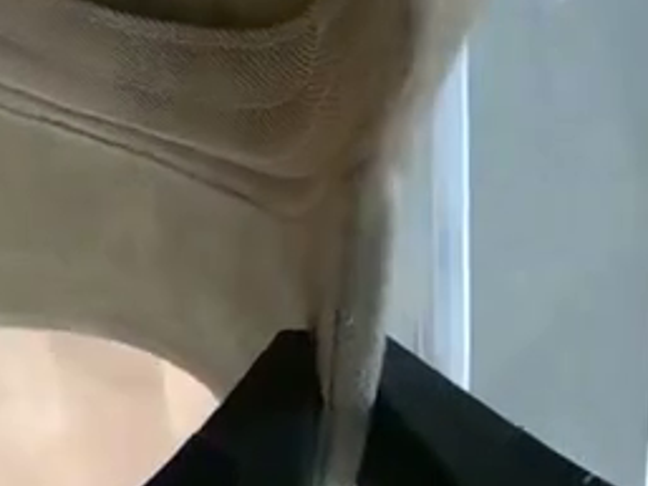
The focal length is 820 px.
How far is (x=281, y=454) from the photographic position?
7.2cm

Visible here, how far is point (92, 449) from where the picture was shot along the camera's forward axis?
0.333m

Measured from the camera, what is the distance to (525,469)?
71 millimetres

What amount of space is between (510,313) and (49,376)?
3.659ft

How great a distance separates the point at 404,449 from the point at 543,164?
1281mm

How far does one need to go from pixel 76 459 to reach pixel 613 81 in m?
1.200

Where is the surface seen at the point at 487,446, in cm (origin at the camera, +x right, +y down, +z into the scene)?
(1.5, 1.8, 7.5)

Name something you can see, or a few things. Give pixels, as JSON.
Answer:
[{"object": "tan hat", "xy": [346, 331]}]

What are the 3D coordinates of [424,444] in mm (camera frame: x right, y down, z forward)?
(9, 19, 79)

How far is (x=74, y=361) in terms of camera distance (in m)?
0.322

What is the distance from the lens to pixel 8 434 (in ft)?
1.034

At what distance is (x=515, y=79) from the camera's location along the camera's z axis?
49.63 inches

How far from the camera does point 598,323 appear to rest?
143.6 centimetres

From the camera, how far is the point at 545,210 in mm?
1336
